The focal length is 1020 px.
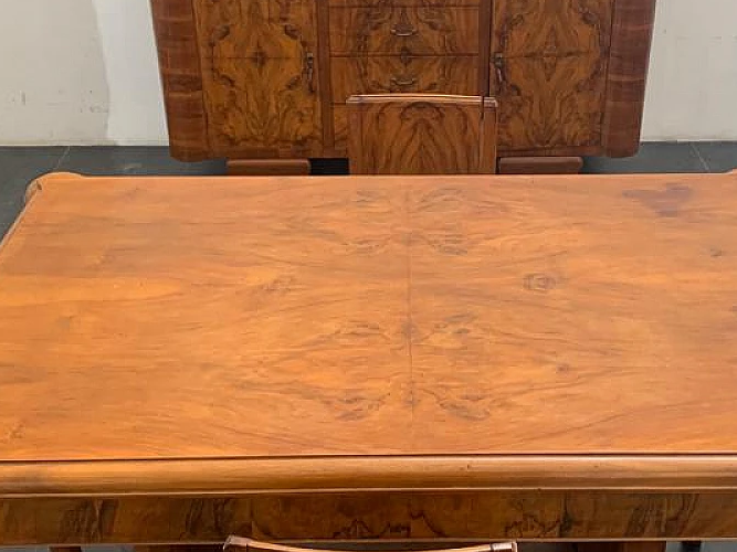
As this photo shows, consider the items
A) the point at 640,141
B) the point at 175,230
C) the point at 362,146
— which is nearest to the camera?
the point at 175,230

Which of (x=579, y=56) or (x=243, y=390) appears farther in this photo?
(x=579, y=56)

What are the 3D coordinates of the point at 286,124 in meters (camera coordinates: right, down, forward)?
(-0.26, -0.49, 3.30)

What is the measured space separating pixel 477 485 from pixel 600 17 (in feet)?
7.32

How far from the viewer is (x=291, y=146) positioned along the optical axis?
11.0 ft

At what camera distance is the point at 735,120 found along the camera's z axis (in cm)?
374

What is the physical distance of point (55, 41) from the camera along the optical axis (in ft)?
12.1

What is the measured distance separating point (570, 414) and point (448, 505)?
20 cm

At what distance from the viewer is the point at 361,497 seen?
1266mm

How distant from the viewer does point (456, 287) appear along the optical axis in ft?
5.23

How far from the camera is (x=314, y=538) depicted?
131 centimetres

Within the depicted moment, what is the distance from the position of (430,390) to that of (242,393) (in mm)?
252

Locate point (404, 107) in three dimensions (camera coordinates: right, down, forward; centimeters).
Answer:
(8, -35, 210)

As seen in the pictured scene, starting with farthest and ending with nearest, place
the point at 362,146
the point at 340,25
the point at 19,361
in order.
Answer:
the point at 340,25 > the point at 362,146 > the point at 19,361

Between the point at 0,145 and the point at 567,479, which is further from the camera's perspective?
the point at 0,145

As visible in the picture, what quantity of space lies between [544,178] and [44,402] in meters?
1.01

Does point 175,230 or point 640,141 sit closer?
point 175,230

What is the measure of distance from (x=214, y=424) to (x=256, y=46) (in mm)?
2057

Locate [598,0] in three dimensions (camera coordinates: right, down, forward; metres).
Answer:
(0.71, -0.85, 3.09)

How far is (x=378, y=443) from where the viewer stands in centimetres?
128

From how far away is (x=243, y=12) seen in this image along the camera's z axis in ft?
10.2

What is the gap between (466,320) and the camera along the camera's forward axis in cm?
151

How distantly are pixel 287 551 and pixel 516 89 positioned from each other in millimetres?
2417
